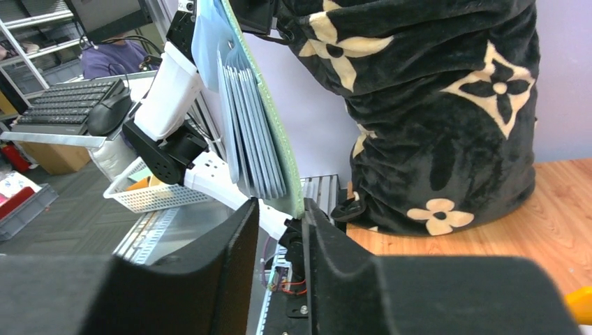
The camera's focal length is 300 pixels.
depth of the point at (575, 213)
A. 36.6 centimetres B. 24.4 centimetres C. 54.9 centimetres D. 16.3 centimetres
C.
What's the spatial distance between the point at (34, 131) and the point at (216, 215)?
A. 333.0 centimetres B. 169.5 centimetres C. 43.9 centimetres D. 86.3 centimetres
C.
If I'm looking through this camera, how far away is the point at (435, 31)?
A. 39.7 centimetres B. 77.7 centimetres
A.
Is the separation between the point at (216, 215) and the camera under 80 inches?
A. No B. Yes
B.
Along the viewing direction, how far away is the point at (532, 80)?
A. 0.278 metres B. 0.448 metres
B.
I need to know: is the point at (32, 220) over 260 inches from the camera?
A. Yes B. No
B.
